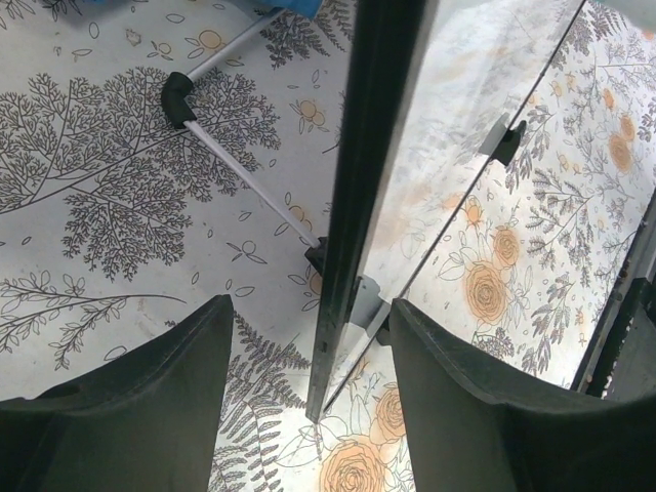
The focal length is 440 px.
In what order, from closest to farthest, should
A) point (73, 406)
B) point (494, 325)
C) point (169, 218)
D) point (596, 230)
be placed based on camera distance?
point (73, 406) → point (169, 218) → point (494, 325) → point (596, 230)

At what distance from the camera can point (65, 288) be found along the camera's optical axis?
0.164 m

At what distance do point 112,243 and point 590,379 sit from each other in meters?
0.351

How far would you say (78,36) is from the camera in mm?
183

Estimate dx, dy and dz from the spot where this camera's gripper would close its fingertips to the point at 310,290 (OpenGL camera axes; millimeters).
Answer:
(-4, -2, -72)

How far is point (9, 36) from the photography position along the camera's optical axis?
0.554ft

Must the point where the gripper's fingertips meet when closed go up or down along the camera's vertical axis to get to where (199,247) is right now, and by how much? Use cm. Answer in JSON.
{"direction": "up", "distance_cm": 2.0}

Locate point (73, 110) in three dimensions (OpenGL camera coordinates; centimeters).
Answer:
(-10.4, 5.5, -17.6)

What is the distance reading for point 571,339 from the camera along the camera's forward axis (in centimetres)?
33.4

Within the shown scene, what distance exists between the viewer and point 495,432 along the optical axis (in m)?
0.063

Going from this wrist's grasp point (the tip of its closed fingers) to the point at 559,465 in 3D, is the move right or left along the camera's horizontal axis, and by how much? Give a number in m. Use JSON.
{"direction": "right", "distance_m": 0.033}

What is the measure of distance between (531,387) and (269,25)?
225 millimetres

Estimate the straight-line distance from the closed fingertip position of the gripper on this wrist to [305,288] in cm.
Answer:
7.1

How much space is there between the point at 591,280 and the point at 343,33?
27.9 centimetres

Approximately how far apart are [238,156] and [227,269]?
55mm

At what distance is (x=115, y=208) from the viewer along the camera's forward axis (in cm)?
17.9

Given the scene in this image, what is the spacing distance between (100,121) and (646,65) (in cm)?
58.5

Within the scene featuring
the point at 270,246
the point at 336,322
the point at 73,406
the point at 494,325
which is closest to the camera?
the point at 73,406

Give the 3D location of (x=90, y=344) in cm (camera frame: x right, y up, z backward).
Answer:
(-9.1, -3.8, -16.5)

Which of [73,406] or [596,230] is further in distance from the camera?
[596,230]

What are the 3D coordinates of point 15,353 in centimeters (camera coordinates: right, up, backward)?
(-11.1, -3.8, -15.2)

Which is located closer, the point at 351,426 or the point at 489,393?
the point at 489,393

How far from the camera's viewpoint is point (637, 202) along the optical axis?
0.435m

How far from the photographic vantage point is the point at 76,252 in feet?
0.552

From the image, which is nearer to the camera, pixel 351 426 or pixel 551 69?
pixel 351 426

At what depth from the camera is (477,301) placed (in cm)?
28.6

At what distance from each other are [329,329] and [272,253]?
0.117 meters
